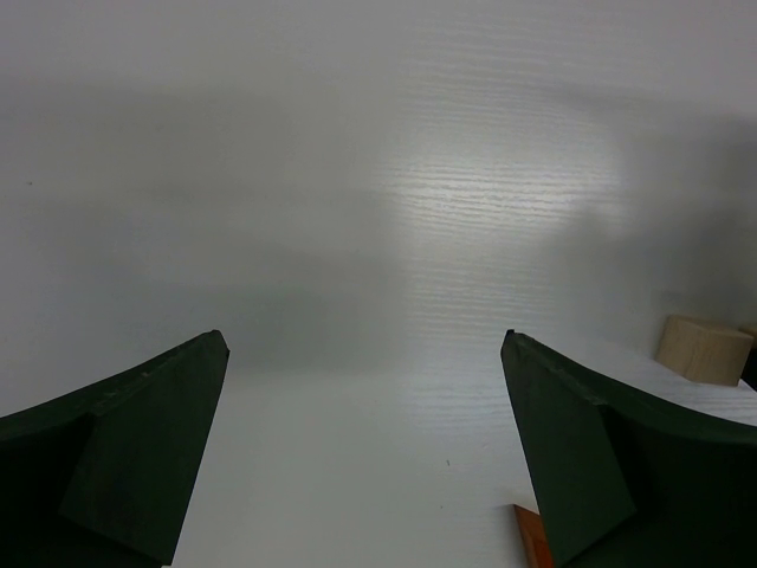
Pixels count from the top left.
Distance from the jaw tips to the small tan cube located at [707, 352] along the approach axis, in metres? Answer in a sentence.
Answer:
The small tan cube located at [707, 352] lies ahead of the gripper tips, along the gripper axis, by 0.046 m.
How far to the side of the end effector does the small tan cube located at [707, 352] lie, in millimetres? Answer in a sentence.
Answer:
Lining my fingers up with the small tan cube located at [707, 352] takes a sideways move of 179 mm right.
